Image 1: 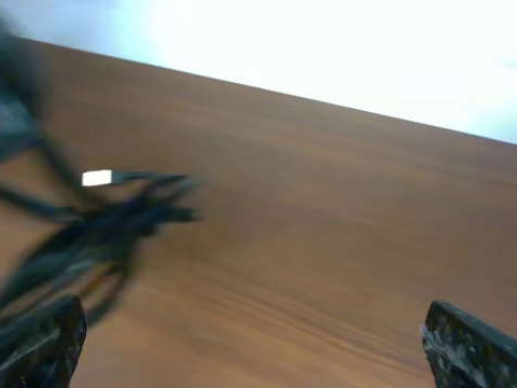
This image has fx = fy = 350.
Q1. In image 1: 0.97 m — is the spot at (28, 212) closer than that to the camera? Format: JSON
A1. {"answer": true}

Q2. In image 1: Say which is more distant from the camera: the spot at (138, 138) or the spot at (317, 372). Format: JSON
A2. {"answer": "spot at (138, 138)"}

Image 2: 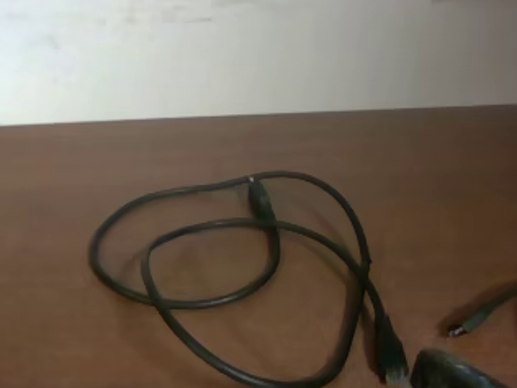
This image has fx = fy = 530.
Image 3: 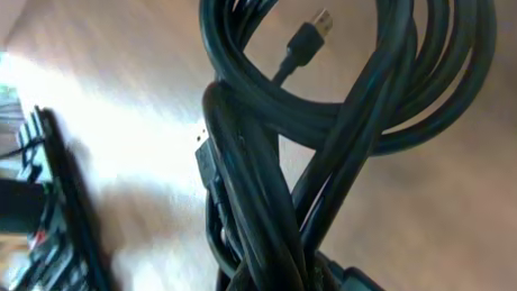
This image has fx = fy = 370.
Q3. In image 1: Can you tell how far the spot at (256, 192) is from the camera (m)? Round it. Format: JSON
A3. {"answer_m": 0.53}

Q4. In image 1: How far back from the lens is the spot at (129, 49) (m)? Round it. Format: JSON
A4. {"answer_m": 0.74}

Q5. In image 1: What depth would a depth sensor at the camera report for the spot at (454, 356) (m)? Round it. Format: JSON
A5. {"answer_m": 0.08}

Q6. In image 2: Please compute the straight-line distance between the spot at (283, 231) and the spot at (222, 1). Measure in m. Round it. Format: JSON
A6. {"answer_m": 0.27}

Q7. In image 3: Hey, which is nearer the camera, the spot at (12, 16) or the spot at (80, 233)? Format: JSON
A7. {"answer": "spot at (80, 233)"}

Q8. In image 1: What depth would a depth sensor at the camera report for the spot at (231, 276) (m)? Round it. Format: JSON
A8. {"answer_m": 0.44}

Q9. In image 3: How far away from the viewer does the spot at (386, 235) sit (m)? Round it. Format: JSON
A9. {"answer_m": 0.23}

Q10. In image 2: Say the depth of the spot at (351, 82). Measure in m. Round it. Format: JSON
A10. {"answer_m": 0.65}

